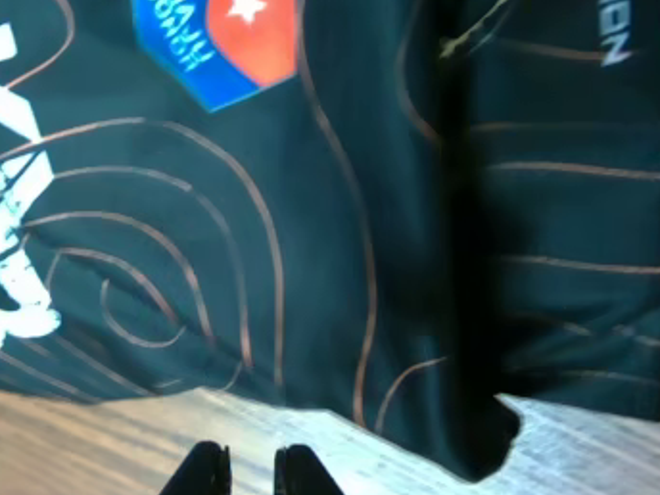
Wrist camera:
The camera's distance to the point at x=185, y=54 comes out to 4.6 in.
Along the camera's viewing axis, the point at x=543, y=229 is 5.1 in out.
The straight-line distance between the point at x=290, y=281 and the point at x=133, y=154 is 1.7 in.
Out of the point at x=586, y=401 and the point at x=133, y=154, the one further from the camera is the point at x=586, y=401.
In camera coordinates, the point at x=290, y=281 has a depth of 4.8 in.
